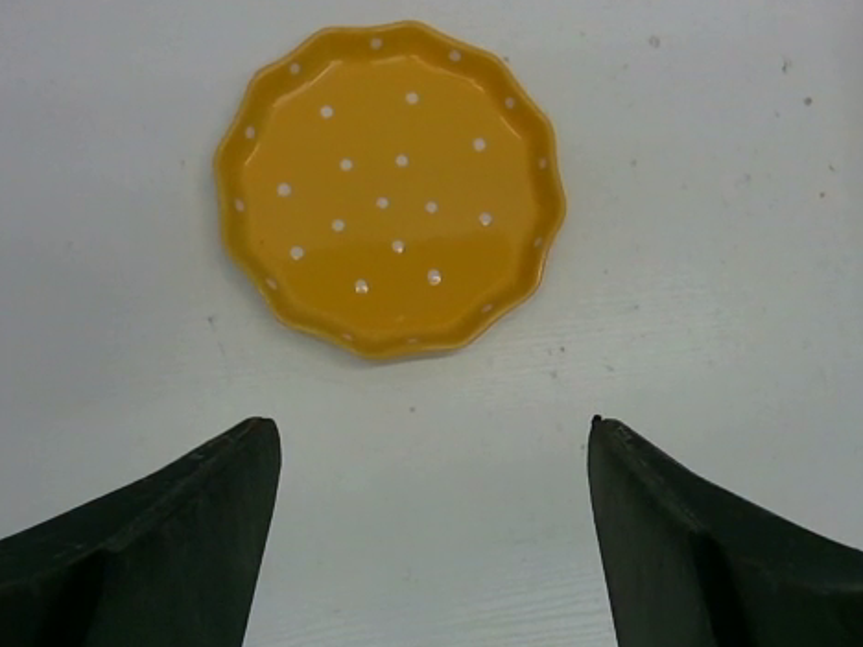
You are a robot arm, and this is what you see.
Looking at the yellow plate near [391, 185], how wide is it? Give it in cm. 18.9 centimeters
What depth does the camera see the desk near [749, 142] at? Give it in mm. 453 millimeters
